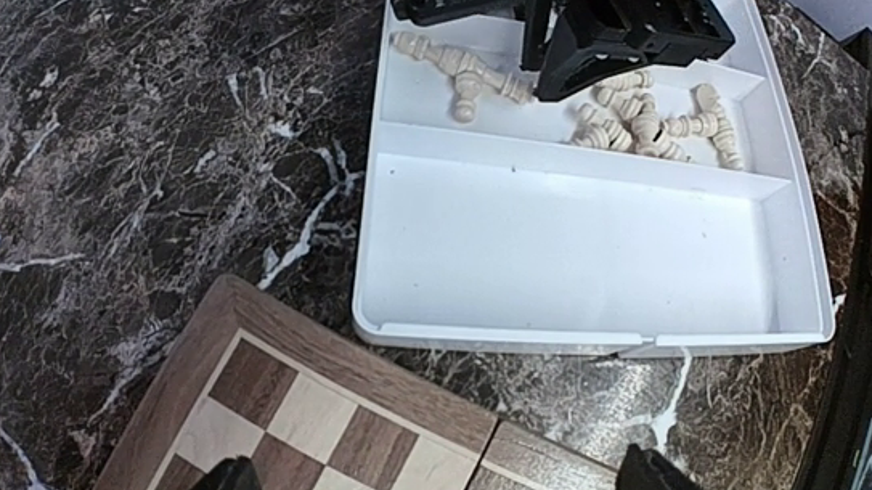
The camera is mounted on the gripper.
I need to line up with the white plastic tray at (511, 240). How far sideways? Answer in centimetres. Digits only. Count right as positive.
4.1
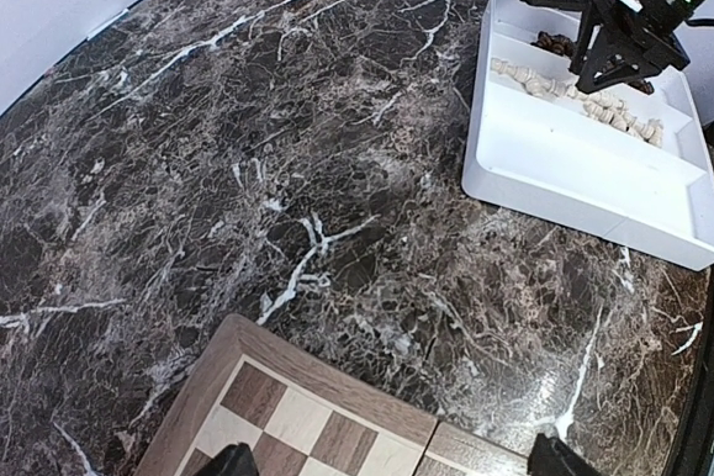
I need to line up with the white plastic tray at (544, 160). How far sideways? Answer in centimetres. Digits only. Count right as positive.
13.9
